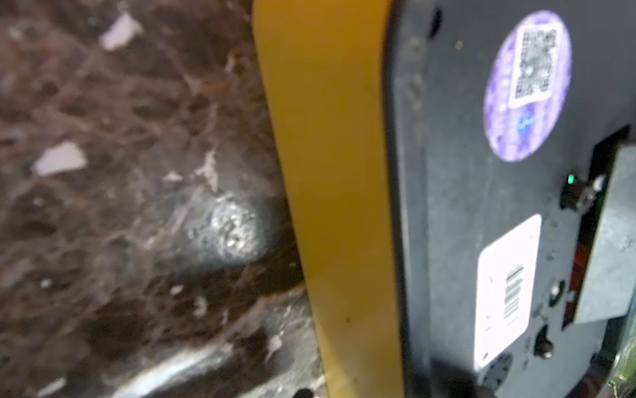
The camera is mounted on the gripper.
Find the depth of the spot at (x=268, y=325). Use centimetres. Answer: 10.1 centimetres
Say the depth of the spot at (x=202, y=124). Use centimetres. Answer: 7.7 centimetres
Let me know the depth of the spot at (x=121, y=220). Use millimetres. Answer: 77 millimetres
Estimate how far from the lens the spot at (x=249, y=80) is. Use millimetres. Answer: 78 millimetres
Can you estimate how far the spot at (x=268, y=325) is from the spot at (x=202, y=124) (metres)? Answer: 0.048 metres
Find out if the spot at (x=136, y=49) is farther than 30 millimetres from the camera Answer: Yes
